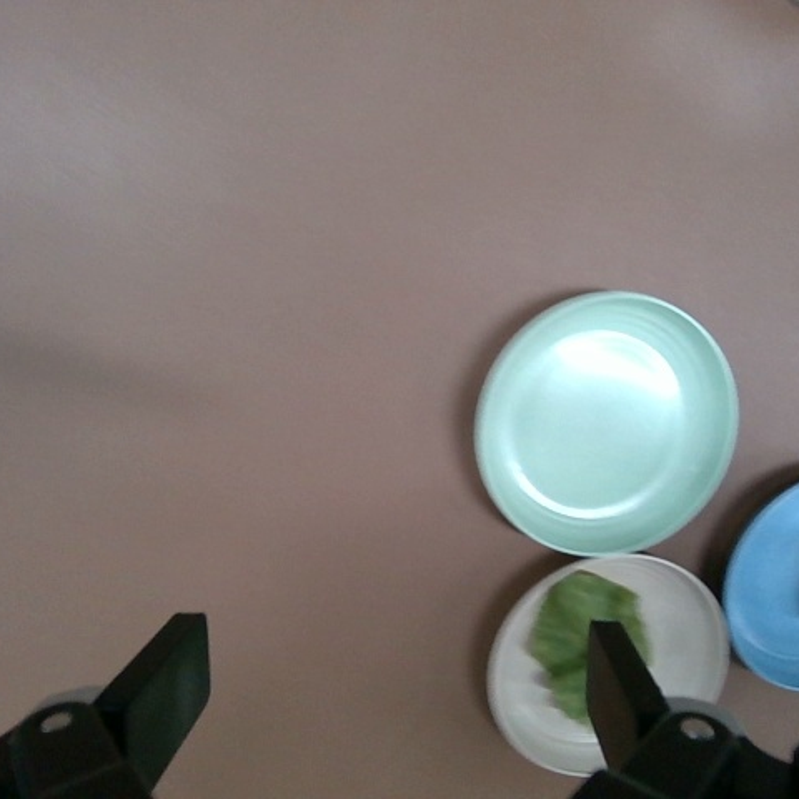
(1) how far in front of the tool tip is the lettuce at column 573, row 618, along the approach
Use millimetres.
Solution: about 325 millimetres
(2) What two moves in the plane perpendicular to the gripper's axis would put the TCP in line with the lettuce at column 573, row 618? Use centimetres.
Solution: right 11.3 centimetres, then down 13.1 centimetres
